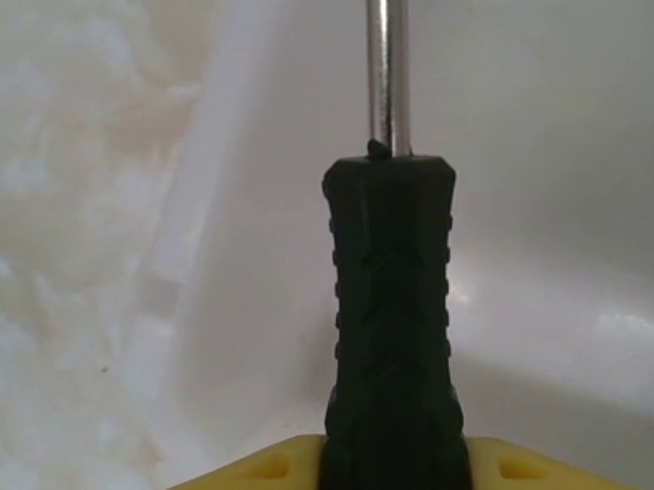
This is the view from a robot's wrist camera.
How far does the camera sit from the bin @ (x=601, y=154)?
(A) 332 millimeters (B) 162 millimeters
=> B
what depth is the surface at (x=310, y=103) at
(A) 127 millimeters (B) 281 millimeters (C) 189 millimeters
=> C
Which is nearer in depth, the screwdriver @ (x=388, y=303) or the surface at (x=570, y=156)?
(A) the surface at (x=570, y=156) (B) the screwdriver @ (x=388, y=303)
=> B
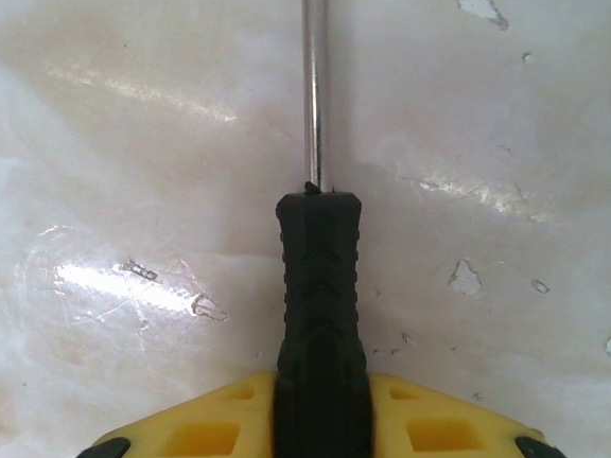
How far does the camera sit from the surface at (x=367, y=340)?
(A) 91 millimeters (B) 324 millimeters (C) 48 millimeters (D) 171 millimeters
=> A
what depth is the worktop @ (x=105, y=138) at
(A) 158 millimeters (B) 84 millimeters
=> B
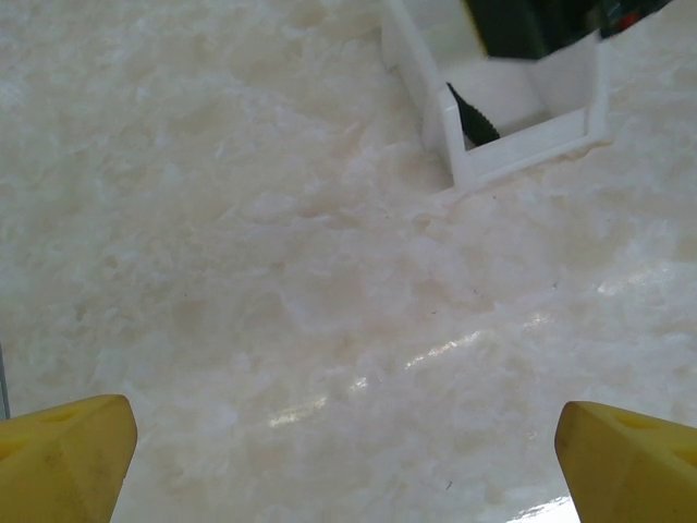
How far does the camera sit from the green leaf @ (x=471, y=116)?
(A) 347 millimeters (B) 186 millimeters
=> A
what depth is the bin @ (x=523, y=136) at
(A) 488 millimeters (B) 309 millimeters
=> B
